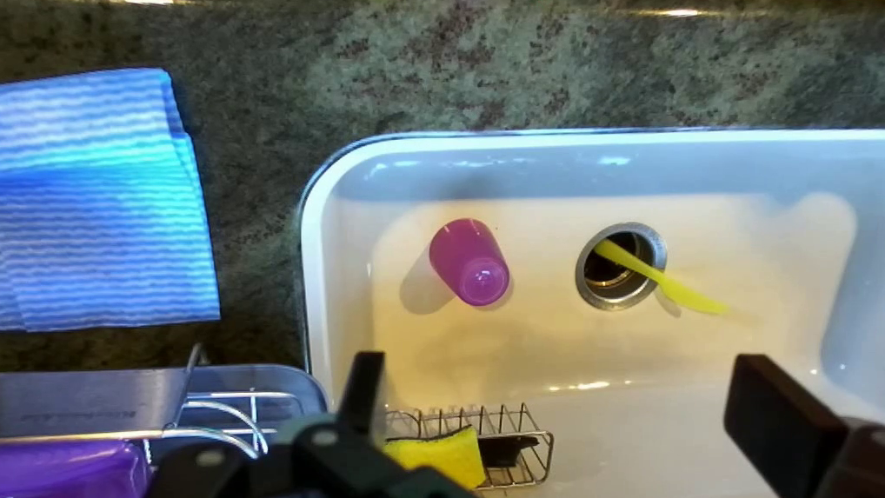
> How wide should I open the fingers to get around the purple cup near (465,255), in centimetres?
7.2 centimetres
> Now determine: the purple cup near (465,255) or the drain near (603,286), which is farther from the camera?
The drain
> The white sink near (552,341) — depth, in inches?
30.9 inches
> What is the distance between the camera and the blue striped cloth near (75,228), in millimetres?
418 millimetres
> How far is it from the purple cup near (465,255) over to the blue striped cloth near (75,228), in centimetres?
34.7 centimetres
